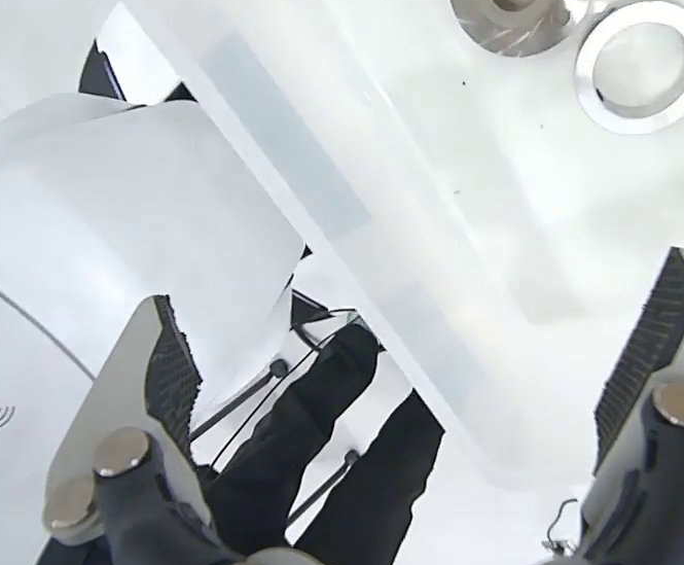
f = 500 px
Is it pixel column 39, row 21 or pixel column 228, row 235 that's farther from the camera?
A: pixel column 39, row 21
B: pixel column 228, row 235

A: pixel column 39, row 21

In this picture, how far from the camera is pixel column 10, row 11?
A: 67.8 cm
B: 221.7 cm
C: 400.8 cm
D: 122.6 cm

D: 122.6 cm

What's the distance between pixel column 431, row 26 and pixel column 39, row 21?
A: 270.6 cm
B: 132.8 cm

B: 132.8 cm

